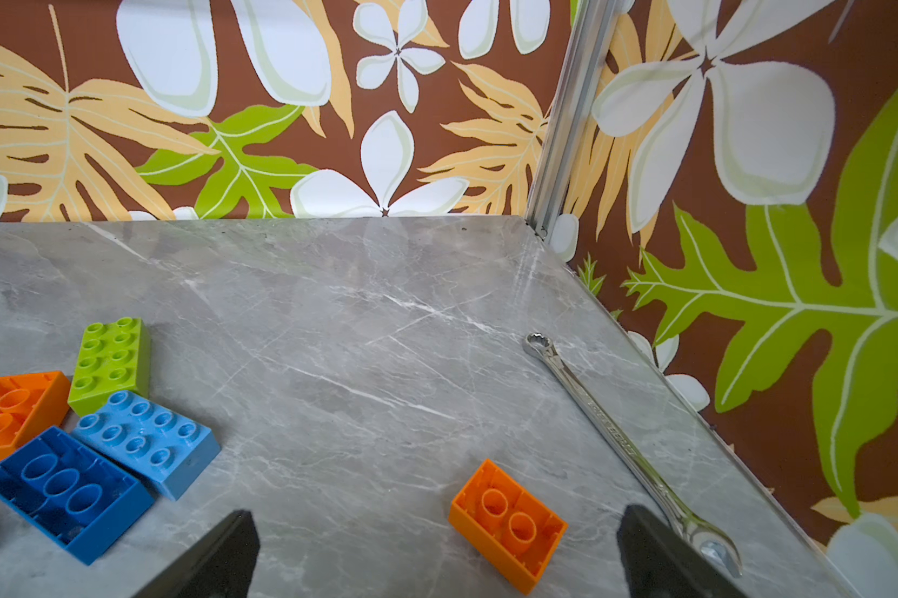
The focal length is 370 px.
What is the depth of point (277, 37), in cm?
36.0
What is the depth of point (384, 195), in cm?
47.8
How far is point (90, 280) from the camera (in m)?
0.312
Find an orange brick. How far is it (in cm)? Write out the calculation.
Pixel: (499, 516)
Opposite edges: (483, 555), (532, 496)
Apparent span = sqrt((532 - 483)^2 + (555 - 496)^2) = 77 px
Real span ≈ 3.6 cm
Depth = focal length * real span / apparent span = 370 * 3.6 / 77 = 17.3 cm
